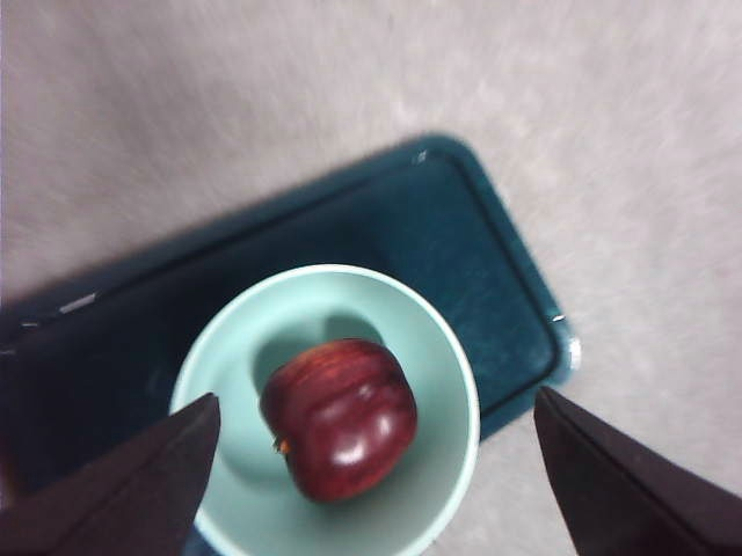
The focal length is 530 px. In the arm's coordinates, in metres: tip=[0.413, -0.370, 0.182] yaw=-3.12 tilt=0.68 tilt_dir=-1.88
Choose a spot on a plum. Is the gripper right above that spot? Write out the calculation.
Plum: at (339, 418)
Where the gripper would land: (323, 415)
Error right in the picture ≈ 0.006 m
Error up in the picture ≈ -0.002 m
Picture right, in the arm's axes = (cos(yaw), sin(yaw)) = (cos(-3.12), sin(-3.12)) = (-1.000, -0.022)
Picture up, in the arm's axes = (-sin(yaw), cos(yaw)) = (0.022, -1.000)
Move = error right × picture right + error up × picture up = 0.006 × (-1.000, -0.022) + (-0.002) × (0.022, -1.000) = (-0.006, 0.002) m
New position = tip + move = (0.413, -0.370) + (-0.006, 0.002) = (0.407, -0.368) m
Distance to move = √((-0.006)² + 0.002²) = 0.006 m
Lined up (within 0.02 m)? 0.006 < 0.02, so yes
